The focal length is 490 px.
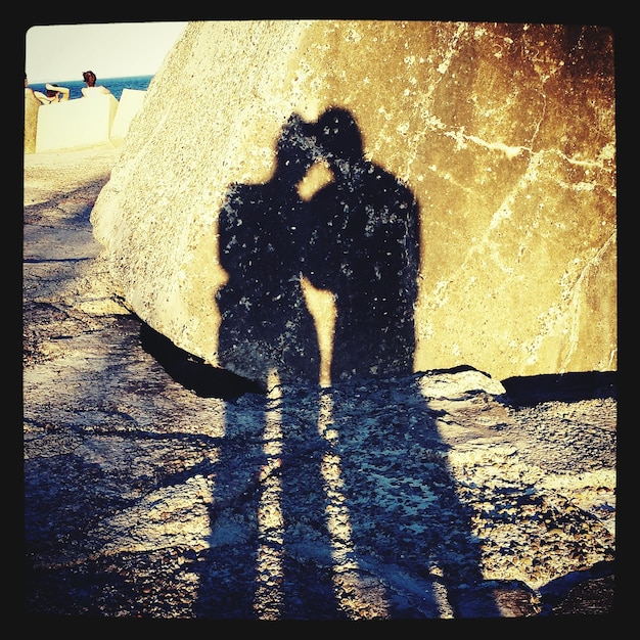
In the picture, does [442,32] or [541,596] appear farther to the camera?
[442,32]

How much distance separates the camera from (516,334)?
1.73 metres

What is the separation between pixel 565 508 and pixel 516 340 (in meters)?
0.70

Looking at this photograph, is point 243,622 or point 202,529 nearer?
point 243,622

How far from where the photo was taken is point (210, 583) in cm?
98

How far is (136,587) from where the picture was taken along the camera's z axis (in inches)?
38.2

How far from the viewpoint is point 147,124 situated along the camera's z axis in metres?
2.54

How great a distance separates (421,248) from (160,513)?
1.13 metres

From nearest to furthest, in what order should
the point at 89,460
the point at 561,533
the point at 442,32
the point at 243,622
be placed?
the point at 243,622 < the point at 561,533 < the point at 89,460 < the point at 442,32

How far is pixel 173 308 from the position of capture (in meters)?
1.68

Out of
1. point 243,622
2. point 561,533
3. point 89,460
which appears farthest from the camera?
point 89,460

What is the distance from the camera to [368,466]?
128cm

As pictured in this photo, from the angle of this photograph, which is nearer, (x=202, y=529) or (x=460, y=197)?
(x=202, y=529)

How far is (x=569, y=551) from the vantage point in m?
1.04

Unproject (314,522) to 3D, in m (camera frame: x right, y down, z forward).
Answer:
(-0.01, 0.47, 1.12)

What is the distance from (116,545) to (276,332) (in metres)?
0.80

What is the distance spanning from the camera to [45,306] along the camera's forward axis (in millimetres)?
2131

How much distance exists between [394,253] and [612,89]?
912 mm

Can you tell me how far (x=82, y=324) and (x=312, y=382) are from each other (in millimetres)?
1036

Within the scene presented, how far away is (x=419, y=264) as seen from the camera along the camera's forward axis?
166 cm

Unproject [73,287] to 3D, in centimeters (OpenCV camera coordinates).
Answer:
(-117, -15, 231)

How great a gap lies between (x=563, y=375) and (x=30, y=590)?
1.71 m

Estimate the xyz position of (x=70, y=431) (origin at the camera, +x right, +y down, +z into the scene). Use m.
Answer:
(-0.72, 0.32, 1.40)
